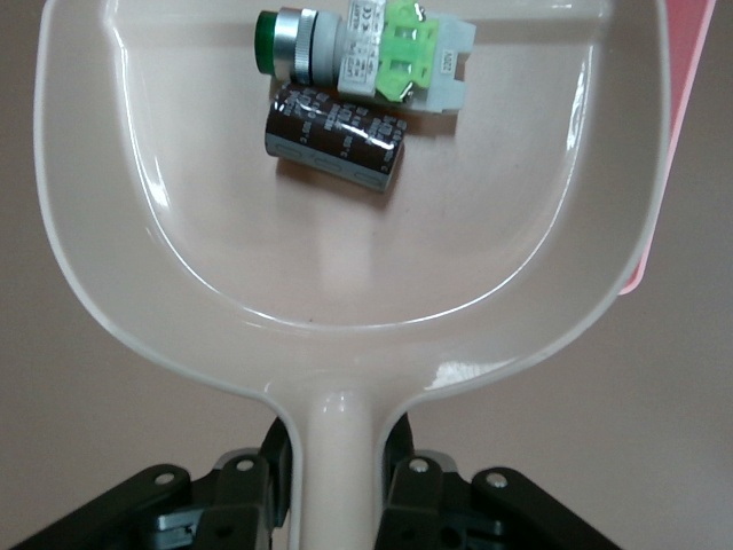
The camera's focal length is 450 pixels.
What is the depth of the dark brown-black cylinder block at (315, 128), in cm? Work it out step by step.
Physical size ≈ 5.7 cm
Edges: (268, 113), (398, 156)
Size in pixels = sqrt((398 - 268)^2 + (156 - 113)^2) = 137 px
Distance from the camera = focal length * physical size / size in pixels = 450 * 5.7 / 137 = 18.7 cm
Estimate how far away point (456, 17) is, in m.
0.193
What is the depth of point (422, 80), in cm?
18.4
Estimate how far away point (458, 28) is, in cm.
18.3
